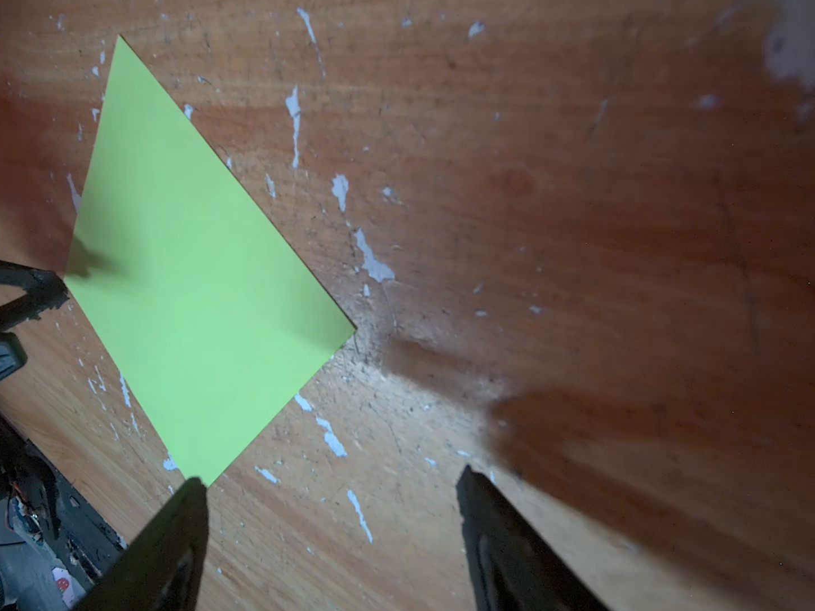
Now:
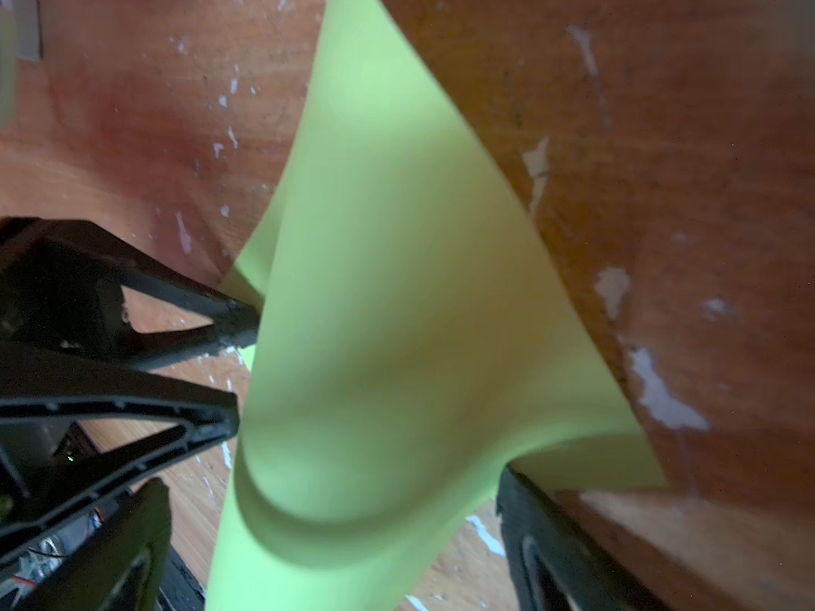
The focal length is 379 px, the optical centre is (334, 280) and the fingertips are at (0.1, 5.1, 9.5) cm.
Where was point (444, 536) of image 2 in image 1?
[272, 406]
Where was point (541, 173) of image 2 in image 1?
[296, 113]
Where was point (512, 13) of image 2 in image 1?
out of view
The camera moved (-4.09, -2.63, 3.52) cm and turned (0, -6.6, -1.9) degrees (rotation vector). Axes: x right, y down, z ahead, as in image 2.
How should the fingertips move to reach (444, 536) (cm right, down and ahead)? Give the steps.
Same point in image 1: (272, 406)
Lens distortion: small
Corrected for the turn = (272, 406) rotated by (0, 6.6, 1.9) degrees = (312, 403)
Disparity in y = 403 - 536 = -133 px
Pixels from centre = 403 - 280 = 123 px
Depth = (focal length * move down - pixels from centre * move ahead) / disparity = (379 * (-2.63) - 123 * 3.52) / (-133) = (-996.77 - 432.96) / (-133) = -1429.73 / (-133) = 10.7 cm
Right of the camera: about 3.2 cm
Down from the camera: about 6.7 cm
From the fingertips = (right, down, depth) - fingertips = (3.2, 6.7, 10.7) - (0.1, 5.1, 9.5) = (3.1, 1.6, 1.2) cm
Is that point where the fingertips would close? no
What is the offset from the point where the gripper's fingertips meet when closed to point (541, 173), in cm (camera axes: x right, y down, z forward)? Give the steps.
Same point in image 1: (296, 113)
Lens distortion: small
Corrected for the turn = (296, 113) rotated by (0, 6.6, 1.9) degrees = (345, 113)
Disparity in x = 345 - 541 = -196 px
Pixels from centre = 345 - 334 = 11 px
Depth = (focal length * move right - pixels from centre * move ahead) / disparity = (379 * (-4.09) - 11 * 3.52) / (-196) = (-1550.11 - 38.72) / (-196) = -1588.83 / (-196) = 8.1 cm
Right of the camera: about 4.4 cm
Down from the camera: about -2.1 cm
From the fingertips = (right, down, depth) - fingertips = (4.4, -2.1, 8.1) - (0.1, 5.1, 9.5) = (4.3, -7.2, -1.4) cm
Is that point where the fingertips would close? no
